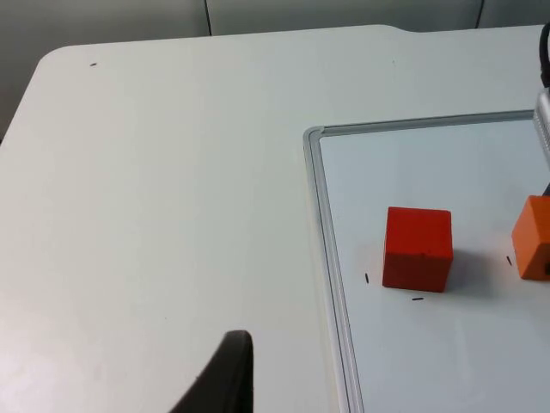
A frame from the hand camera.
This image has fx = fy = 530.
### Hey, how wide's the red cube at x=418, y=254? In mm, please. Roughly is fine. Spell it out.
fifty-one millimetres

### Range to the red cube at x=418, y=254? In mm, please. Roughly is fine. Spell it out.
four hundred six millimetres

